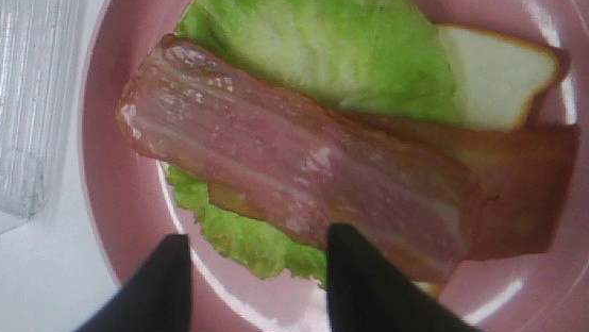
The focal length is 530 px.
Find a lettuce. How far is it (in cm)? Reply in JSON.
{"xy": [304, 21], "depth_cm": 18.4}
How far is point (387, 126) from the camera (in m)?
0.17
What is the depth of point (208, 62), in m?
0.20
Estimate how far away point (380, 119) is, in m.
0.17
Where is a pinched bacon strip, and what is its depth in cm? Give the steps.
Pixel: (310, 167)
Endpoints: (124, 88), (470, 241)
Size in pixels = √((470 - 124)² + (241 - 88)²) = 378 px
Physical size ≈ 13.4 cm
Distance = focal length · physical size / size in pixels = 530 · 13.4 / 378 = 18.8 cm
